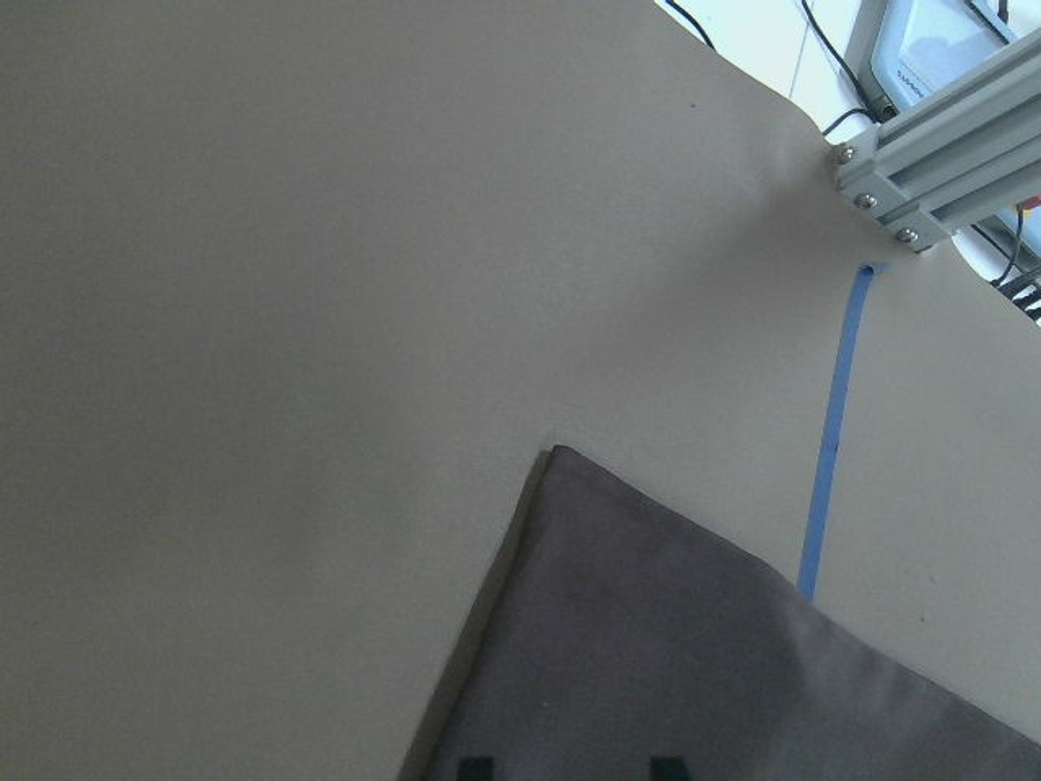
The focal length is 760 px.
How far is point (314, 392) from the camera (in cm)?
23.8
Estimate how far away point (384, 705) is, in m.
0.224
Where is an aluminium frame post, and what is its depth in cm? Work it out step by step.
Pixel: (927, 181)
Endpoints: (933, 98), (999, 209)
Span in pixels = √((999 - 933)² + (209 - 98)²) = 129 px
Actual span ≈ 6.3 cm
Depth = focal length × actual span / span in pixels = 760 × 6.3 / 129 = 37.1 cm
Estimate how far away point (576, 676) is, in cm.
25.5
